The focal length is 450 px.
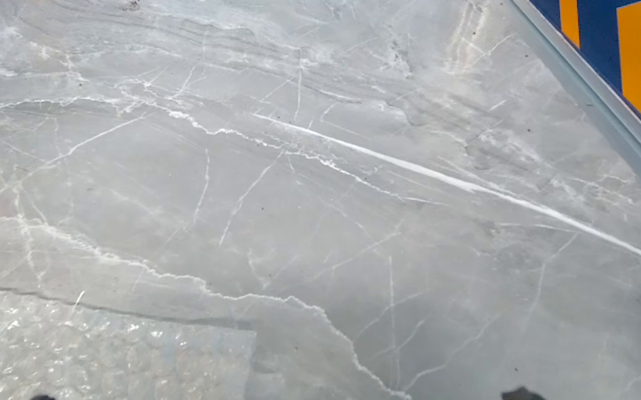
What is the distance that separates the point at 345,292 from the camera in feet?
0.642

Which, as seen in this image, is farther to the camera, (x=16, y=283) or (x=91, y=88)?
(x=91, y=88)

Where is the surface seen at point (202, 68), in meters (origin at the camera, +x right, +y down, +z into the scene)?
(-0.075, -0.077, 0.275)

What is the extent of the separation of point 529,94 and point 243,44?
0.181 metres

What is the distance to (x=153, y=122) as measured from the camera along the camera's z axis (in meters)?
0.245

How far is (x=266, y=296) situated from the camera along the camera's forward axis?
0.191 meters

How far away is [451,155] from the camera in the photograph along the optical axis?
24.7cm

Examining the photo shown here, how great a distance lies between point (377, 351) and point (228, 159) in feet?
0.372

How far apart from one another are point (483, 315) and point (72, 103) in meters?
0.236

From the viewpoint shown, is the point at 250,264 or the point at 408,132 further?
the point at 408,132

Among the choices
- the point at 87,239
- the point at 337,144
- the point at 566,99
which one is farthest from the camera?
the point at 566,99

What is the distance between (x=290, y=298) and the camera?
19.3 centimetres

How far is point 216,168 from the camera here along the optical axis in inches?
9.03

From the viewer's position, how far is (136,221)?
207mm

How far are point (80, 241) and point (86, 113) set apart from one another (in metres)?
0.082

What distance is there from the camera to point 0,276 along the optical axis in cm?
18.6

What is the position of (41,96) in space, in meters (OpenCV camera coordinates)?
(-0.164, -0.057, 0.251)

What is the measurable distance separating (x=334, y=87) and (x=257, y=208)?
0.314 ft

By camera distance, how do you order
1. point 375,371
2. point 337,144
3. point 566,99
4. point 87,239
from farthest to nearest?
point 566,99 → point 337,144 → point 87,239 → point 375,371

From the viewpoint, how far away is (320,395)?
0.172 meters

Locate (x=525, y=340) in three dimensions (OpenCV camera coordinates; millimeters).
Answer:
(80, 51, 191)

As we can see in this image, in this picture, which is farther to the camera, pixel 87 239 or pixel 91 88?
pixel 91 88

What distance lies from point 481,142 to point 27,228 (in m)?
0.233
